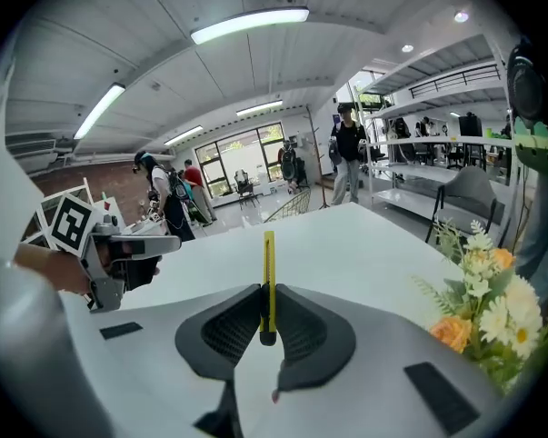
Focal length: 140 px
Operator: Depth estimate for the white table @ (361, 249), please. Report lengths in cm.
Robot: Estimated at 26.4 centimetres.
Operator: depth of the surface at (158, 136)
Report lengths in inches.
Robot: Somewhere near 103.9 inches.
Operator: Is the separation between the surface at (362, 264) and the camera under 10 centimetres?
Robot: No
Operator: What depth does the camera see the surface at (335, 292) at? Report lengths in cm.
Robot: Its depth is about 19.3 centimetres.
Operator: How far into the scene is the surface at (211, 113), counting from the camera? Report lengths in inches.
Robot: Somewhere near 104.9 inches.
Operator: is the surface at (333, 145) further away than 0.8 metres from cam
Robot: Yes
